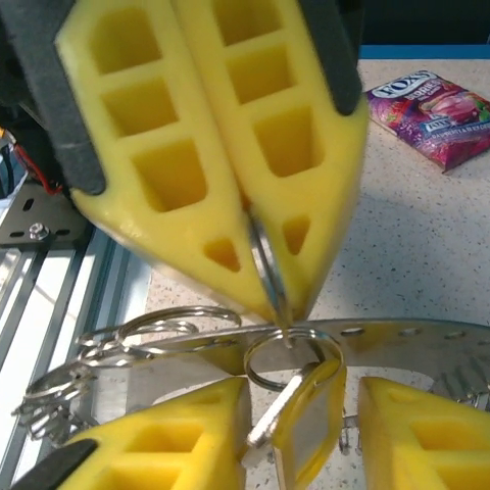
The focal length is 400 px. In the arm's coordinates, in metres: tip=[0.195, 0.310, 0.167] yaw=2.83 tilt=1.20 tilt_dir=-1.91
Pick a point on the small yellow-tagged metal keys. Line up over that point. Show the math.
Small yellow-tagged metal keys: at (307, 409)
Where the gripper would land: (304, 397)
Error right in the picture ~ 0.001 m
Error up in the picture ~ -0.005 m
Picture right, in the arm's axes = (cos(yaw), sin(yaw)) = (cos(2.83), sin(2.83)) = (-0.952, 0.307)
Picture up, in the arm's axes = (-sin(yaw), cos(yaw)) = (-0.307, -0.952)
Move = error right * picture right + error up * picture up = 0.001 * (-0.952, 0.307) + (-0.005) * (-0.307, -0.952) = (0.001, 0.005) m
New position = tip + move = (0.195, 0.310) + (0.001, 0.005) = (0.196, 0.315) m
Distance to move = sqrt(0.001**2 + 0.005**2) = 0.005 m
Lined up before the move (within 0.02 m)? 0.005 < 0.02, so yes
